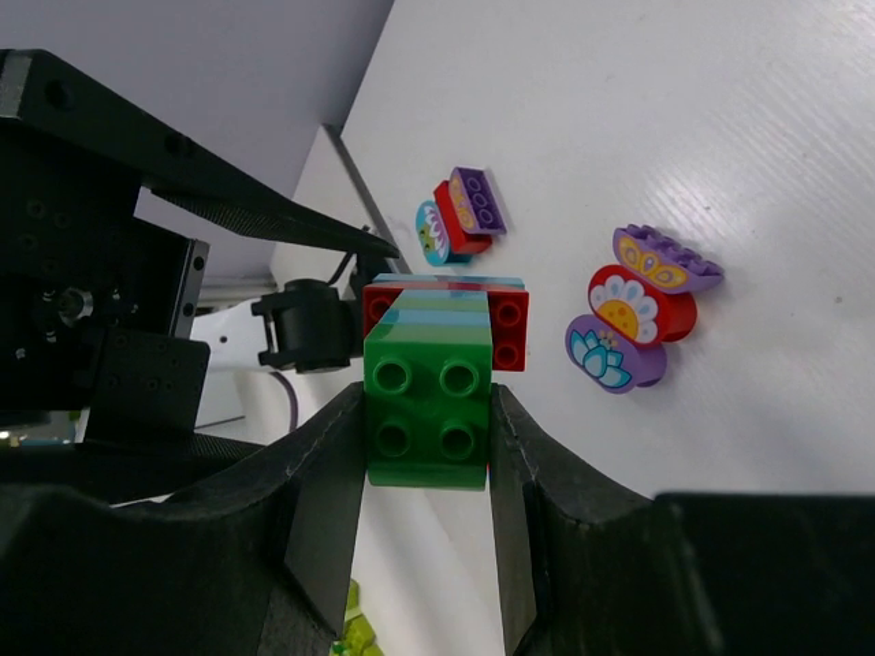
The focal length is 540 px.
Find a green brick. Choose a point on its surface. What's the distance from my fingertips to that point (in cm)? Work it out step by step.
Where the fingertips would meet: pixel (428, 392), depth ≈ 14.9 cm
Green brick: pixel (427, 372), depth ≈ 13.2 cm
Ahead = object depth - fingertip depth = 13.2 - 14.9 = -1.7 cm
Right of the fingertips ≈ 0.0 cm
Down from the fingertips ≈ -0.7 cm
Distance = sqrt(ahead^2 + right^2 + down^2) = sqrt((-1.7)^2 + 0.0^2 + (-0.7)^2) = 1.8 cm
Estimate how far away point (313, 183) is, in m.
0.730
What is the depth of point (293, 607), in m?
0.077
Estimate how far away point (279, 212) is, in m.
0.184
